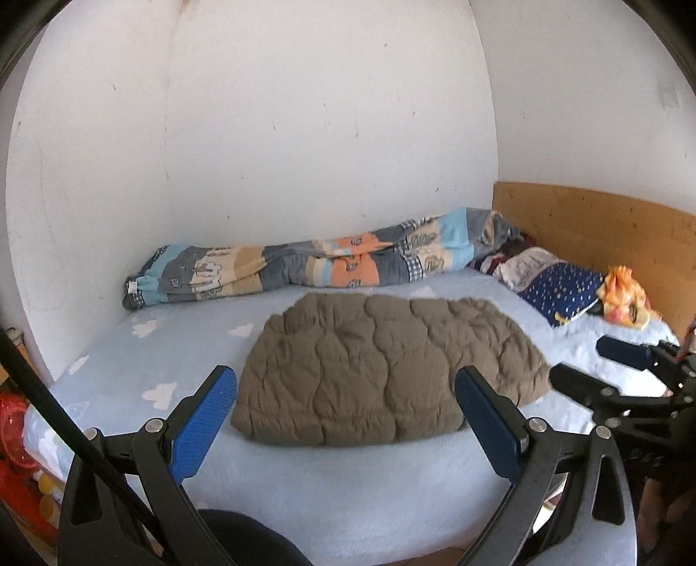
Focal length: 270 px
Check whether the point at 428,193 lies at a greater depth than the point at 484,219. Answer in JSON.
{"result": true}
Please tell me the depth of the point at 332,413 as seen from the camera. Use inches. Answer in JSON.
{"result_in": 12.8}
depth from camera for the point at 394,386
Use inches. Answer in JSON.
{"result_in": 13.7}
How far is the point at 294,116 from me, looking through this camera in inches? Answer in JSON.
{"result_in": 45.8}
Which is the far one, the point at 528,310 or the point at 256,499? Answer in JSON.
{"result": "point at 528,310"}
Compute the norm of the vector from the point at 428,193 to the point at 332,413. Use inches. Answer in JSON.
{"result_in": 53.5}
